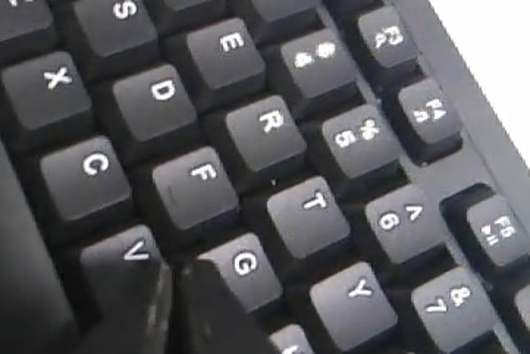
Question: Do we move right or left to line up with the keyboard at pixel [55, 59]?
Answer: left

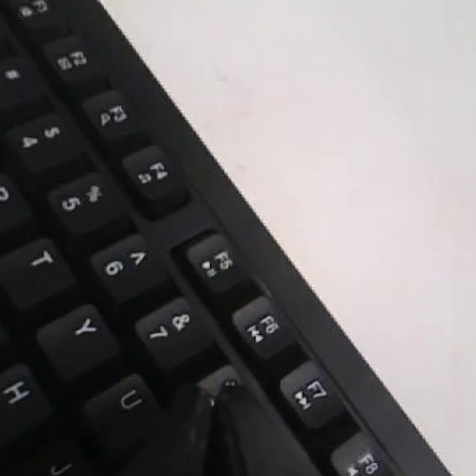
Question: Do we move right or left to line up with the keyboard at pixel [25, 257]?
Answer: left

